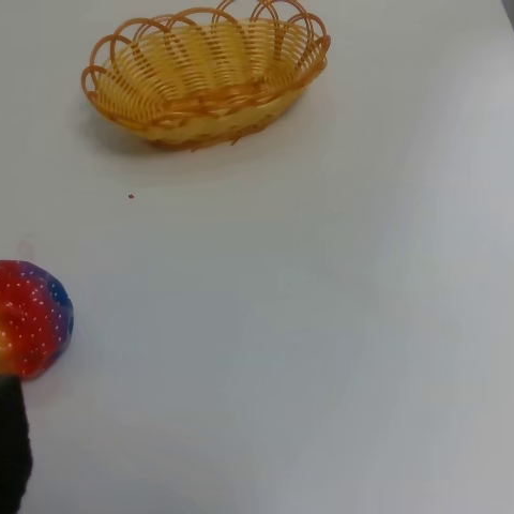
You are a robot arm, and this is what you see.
> How far to the left or right of where the gripper is pointing is the red-yellow round fruit seen at 10,317? Say it as you would aloud.
fourteen centimetres left
> Along the gripper's pointing direction, would the red-yellow round fruit seen at 10,317 lie beyond a 9 centimetres advance? Reply YES or NO.
YES
